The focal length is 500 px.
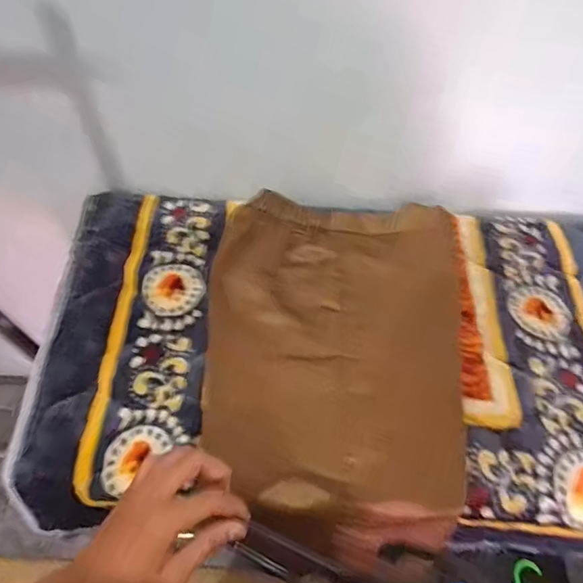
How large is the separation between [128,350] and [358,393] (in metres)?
0.28

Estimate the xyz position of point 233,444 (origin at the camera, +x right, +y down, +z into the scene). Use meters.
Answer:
(-0.064, 0.167, 0.565)

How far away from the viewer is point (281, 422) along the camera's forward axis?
58.0 centimetres

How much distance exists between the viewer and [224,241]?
0.65m

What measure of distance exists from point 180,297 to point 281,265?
5.44 inches

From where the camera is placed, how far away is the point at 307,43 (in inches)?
25.16

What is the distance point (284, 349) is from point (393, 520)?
0.707 ft

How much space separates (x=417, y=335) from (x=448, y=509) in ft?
0.62

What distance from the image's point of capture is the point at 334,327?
2.019ft

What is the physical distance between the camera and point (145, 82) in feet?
1.89

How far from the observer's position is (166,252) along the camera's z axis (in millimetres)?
680

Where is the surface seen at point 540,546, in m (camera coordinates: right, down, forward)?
(0.306, 0.312, 0.640)

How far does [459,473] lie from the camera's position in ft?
1.83

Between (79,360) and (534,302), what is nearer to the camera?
(79,360)

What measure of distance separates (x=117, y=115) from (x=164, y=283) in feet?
0.71

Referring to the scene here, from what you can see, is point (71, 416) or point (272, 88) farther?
point (272, 88)

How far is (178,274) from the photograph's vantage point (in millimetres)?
668

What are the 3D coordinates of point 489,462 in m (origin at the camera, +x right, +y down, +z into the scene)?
(0.214, 0.183, 0.554)

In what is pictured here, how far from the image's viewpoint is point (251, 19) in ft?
2.00

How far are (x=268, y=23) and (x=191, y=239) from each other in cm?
30.2
